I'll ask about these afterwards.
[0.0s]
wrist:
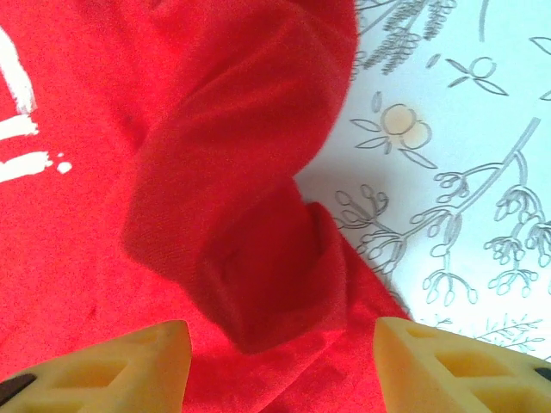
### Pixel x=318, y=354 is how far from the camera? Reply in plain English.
The photo places pixel x=318, y=354 at a depth of 4.5 inches.

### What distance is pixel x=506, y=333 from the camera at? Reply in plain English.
The depth of pixel x=506, y=333 is 4.5 inches.

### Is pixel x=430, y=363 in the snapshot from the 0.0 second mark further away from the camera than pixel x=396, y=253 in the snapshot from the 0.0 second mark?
No.

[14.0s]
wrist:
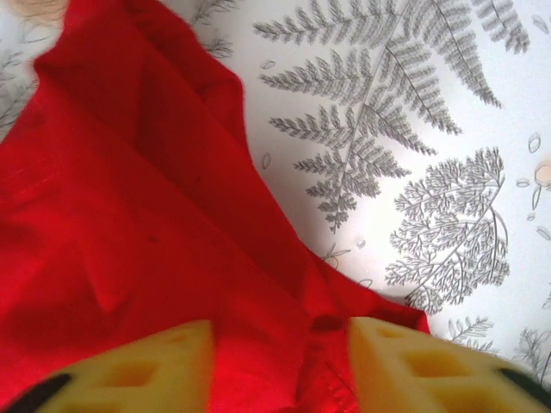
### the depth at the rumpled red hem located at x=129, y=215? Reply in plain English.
The distance from the camera to the rumpled red hem located at x=129, y=215 is 4.1 inches.

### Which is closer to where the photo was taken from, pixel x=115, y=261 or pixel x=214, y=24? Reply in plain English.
Pixel x=115, y=261 and pixel x=214, y=24 differ in depth, and the closer of them is pixel x=115, y=261.

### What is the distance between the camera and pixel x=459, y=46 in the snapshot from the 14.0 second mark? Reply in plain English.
The z-distance from the camera to pixel x=459, y=46 in the snapshot from the 14.0 second mark is 5.1 inches.

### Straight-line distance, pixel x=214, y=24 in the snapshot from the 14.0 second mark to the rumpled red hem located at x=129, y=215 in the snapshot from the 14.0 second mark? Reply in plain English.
In the real scene, pixel x=214, y=24 in the snapshot from the 14.0 second mark and the rumpled red hem located at x=129, y=215 in the snapshot from the 14.0 second mark are separated by 3.4 inches, point to point.

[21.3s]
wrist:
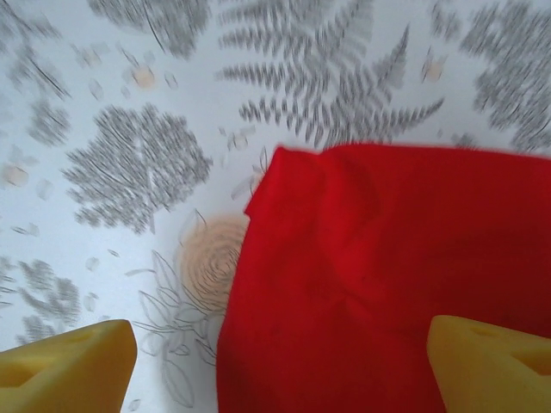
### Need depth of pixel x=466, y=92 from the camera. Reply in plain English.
Measured from the camera, pixel x=466, y=92 is 6.6 inches away.

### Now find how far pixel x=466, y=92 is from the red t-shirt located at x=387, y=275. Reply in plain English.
Straight-line distance, the red t-shirt located at x=387, y=275 to pixel x=466, y=92: 4.0 inches.

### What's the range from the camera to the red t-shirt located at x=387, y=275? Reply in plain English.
The red t-shirt located at x=387, y=275 appears at a camera distance of 5.5 inches.

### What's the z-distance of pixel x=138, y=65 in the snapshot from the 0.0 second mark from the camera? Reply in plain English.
The scene depth at pixel x=138, y=65 in the snapshot from the 0.0 second mark is 5.1 inches.

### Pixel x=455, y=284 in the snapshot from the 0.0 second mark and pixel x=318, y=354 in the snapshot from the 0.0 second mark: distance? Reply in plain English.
Pixel x=318, y=354 in the snapshot from the 0.0 second mark lies at a distance from pixel x=455, y=284 in the snapshot from the 0.0 second mark of about 2.1 inches.

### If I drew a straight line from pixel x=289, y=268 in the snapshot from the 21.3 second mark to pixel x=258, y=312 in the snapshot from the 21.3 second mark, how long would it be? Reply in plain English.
Between pixel x=289, y=268 in the snapshot from the 21.3 second mark and pixel x=258, y=312 in the snapshot from the 21.3 second mark, the distance is 0.9 inches.

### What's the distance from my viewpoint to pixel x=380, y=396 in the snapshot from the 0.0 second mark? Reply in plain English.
The camera is separated from pixel x=380, y=396 in the snapshot from the 0.0 second mark by 4.9 inches.

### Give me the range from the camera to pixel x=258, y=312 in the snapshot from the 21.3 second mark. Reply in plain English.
The camera is separated from pixel x=258, y=312 in the snapshot from the 21.3 second mark by 5.4 inches.

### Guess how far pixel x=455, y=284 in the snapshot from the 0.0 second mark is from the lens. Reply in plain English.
The z-distance from the camera to pixel x=455, y=284 in the snapshot from the 0.0 second mark is 4.6 inches.

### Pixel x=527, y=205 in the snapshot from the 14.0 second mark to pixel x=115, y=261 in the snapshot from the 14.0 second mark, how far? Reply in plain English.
Straight-line distance, pixel x=527, y=205 in the snapshot from the 14.0 second mark to pixel x=115, y=261 in the snapshot from the 14.0 second mark: 6.3 inches.

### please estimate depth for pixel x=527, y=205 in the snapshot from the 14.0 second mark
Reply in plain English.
In camera coordinates, pixel x=527, y=205 in the snapshot from the 14.0 second mark has a depth of 5.4 inches.

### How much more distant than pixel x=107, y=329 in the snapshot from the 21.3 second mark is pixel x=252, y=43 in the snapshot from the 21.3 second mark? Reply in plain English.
Measured from the camera, pixel x=252, y=43 in the snapshot from the 21.3 second mark sits behind pixel x=107, y=329 in the snapshot from the 21.3 second mark by 3.2 inches.

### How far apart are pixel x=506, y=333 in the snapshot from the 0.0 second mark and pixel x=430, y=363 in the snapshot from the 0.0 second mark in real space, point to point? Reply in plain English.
From pixel x=506, y=333 in the snapshot from the 0.0 second mark to pixel x=430, y=363 in the snapshot from the 0.0 second mark it is 2.8 inches.

